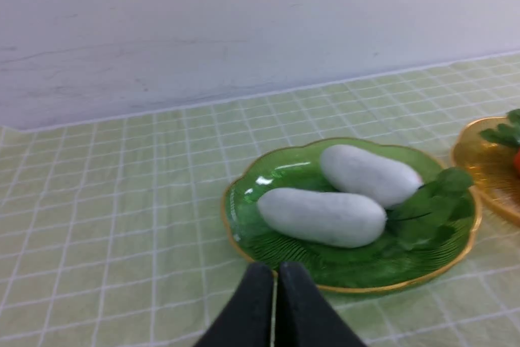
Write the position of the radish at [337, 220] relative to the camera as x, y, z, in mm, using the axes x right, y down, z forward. (67, 35, 417)
